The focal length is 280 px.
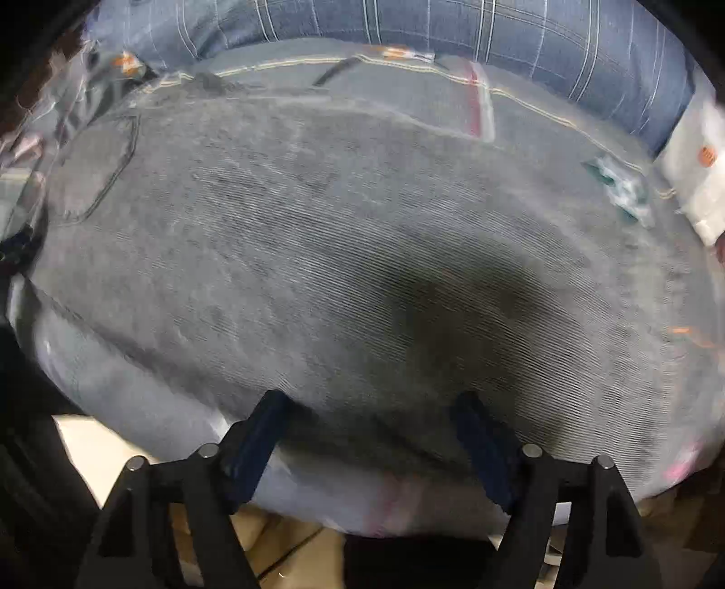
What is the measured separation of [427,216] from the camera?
109mm

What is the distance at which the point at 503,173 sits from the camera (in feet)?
0.352

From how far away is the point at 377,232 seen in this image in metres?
0.110

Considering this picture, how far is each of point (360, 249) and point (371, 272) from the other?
0.010 m

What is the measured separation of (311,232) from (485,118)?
111 mm

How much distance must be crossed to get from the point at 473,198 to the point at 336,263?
0.066 metres

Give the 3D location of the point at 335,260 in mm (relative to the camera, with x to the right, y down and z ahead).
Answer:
(-11, -23, 110)

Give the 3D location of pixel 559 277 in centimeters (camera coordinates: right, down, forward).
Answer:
(8.8, -1.8, 10.2)

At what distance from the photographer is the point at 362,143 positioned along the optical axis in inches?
4.39

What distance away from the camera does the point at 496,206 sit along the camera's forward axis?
4.19 inches

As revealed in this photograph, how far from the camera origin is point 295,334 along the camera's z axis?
11.0 centimetres

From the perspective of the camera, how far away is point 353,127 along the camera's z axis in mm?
112

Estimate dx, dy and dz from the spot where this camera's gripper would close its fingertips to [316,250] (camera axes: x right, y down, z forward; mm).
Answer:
(-20, -64, -18)

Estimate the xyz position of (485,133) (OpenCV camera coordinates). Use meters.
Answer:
(0.061, -0.093, 0.109)

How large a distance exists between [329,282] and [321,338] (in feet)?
0.072

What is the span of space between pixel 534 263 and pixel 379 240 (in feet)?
0.225

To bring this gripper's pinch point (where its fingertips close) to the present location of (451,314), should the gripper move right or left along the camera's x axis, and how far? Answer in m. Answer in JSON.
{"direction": "right", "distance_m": 0.033}

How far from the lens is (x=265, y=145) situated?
11.4 centimetres

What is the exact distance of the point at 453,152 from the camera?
0.358 ft

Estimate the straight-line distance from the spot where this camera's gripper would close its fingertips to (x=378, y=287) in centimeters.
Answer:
5.2

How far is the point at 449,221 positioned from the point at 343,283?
0.168 ft
